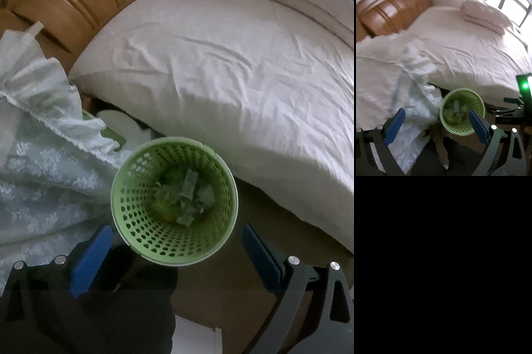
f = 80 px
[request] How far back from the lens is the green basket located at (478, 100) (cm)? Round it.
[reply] About 47 centimetres.
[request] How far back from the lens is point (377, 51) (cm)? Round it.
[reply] About 17 centimetres.
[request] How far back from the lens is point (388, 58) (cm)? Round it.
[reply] About 17 centimetres.
